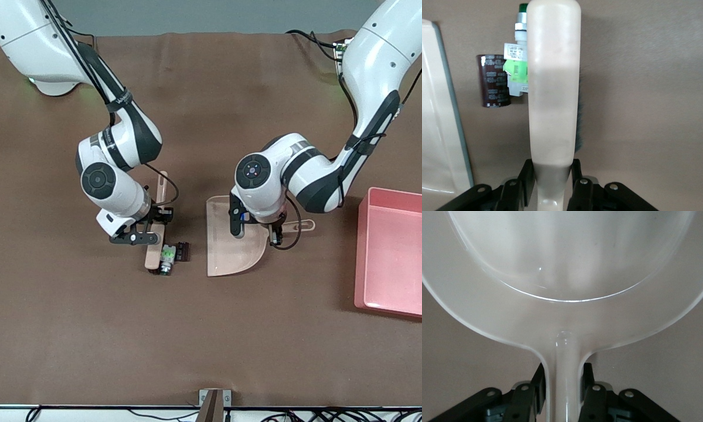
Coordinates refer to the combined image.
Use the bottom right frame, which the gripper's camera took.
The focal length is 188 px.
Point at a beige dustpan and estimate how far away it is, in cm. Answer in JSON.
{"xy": [566, 264], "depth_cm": 17.1}
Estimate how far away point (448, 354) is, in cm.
22.3
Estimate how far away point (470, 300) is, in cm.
14.4
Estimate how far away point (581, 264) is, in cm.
17.0
